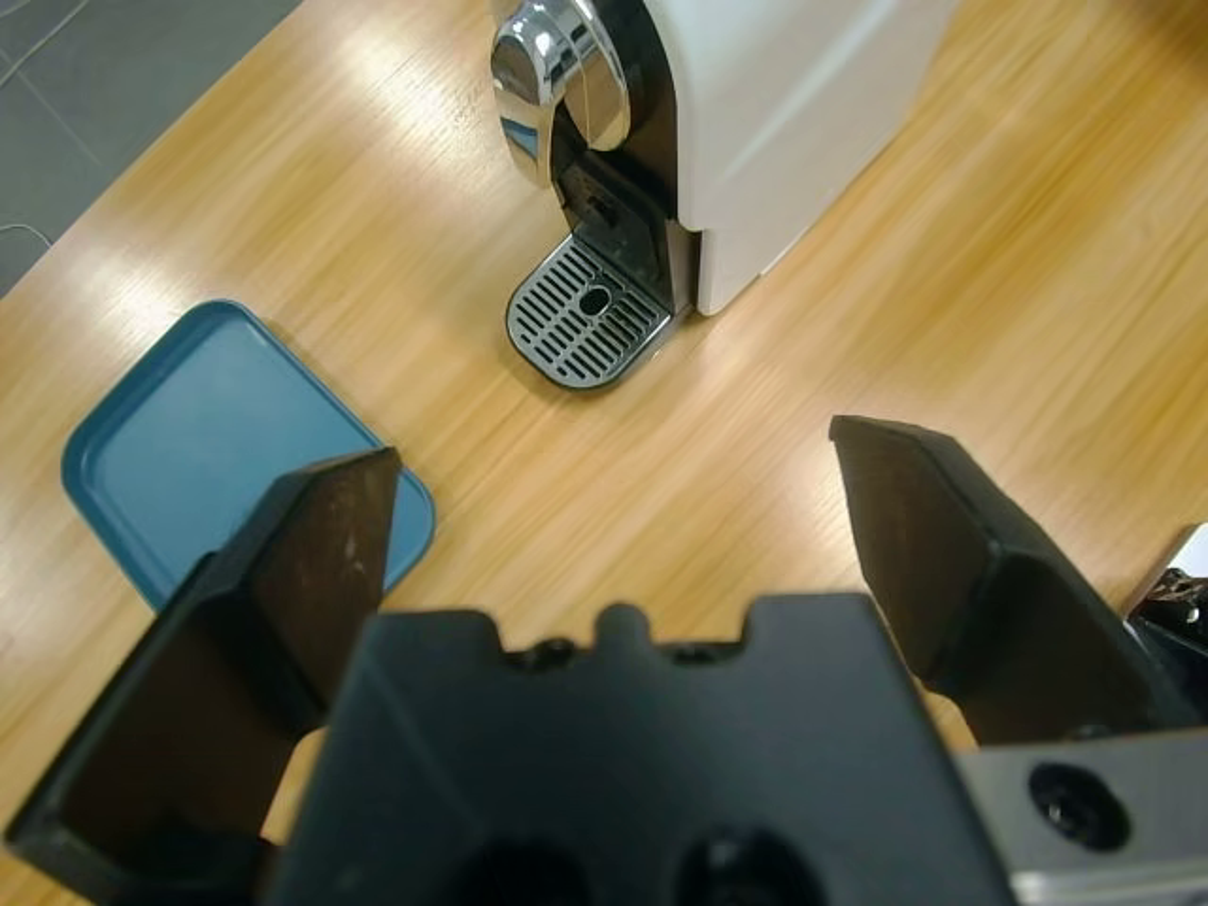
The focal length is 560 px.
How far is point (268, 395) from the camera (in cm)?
36.3
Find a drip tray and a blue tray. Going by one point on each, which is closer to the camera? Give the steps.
Drip tray: pixel (586, 321), depth ≈ 32.3 cm
Blue tray: pixel (219, 410), depth ≈ 36.5 cm
Depths: 32.3 < 36.5
Answer: drip tray
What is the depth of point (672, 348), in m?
0.341
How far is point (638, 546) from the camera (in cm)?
32.3
